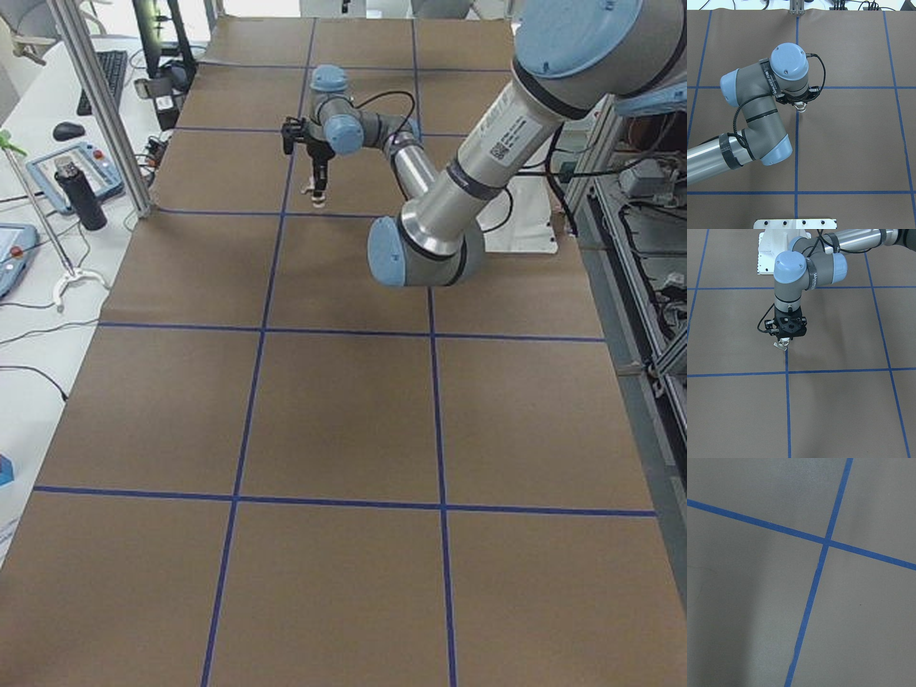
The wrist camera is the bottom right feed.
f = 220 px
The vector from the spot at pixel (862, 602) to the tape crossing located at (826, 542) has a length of 11.6 cm.
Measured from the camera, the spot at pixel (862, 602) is 36.5 cm away.
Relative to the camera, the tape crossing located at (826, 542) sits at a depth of 35.6 cm.
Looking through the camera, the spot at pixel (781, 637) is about 35.5 cm away.
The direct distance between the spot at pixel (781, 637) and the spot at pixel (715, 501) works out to 23.7 cm.
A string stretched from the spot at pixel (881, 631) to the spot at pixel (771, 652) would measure 18.4 cm.
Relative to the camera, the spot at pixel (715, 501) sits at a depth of 33.9 cm.
